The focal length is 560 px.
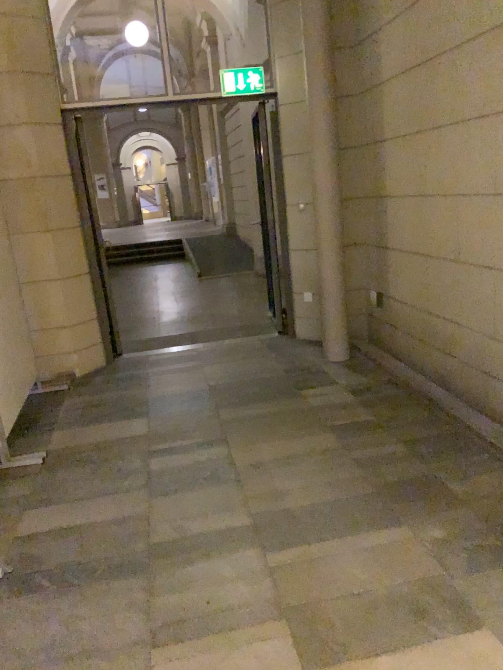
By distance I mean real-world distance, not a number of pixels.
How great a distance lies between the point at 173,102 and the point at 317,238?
5.59 feet

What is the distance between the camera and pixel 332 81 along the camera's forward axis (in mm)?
4711

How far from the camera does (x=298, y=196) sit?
482 cm

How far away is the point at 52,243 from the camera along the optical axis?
4.50 meters

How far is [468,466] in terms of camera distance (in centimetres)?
267

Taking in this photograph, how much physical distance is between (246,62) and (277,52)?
11.7 inches

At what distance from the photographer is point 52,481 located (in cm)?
293

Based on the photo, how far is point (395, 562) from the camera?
2.08 m

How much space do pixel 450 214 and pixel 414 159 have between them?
574 mm

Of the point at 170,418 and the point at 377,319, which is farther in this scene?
the point at 377,319

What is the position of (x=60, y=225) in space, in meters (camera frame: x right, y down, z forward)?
(-1.54, -0.83, 4.52)

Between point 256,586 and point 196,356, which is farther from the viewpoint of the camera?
point 196,356

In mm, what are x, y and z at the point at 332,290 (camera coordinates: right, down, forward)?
(640, -289, 4344)

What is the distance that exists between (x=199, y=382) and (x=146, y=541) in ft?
6.46

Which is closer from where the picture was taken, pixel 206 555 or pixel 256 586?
pixel 256 586

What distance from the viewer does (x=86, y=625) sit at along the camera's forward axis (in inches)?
75.4

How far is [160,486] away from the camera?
2775mm

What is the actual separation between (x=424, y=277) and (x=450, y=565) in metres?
2.24

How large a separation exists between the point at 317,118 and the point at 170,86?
134 centimetres

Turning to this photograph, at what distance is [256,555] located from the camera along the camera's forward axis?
2.19 m

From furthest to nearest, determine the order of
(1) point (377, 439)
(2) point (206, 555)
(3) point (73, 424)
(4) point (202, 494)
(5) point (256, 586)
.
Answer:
(3) point (73, 424)
(1) point (377, 439)
(4) point (202, 494)
(2) point (206, 555)
(5) point (256, 586)

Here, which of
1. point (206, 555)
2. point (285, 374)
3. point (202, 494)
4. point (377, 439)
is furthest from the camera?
point (285, 374)

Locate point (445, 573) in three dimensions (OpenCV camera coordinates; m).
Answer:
(0.70, 0.88, 2.00)
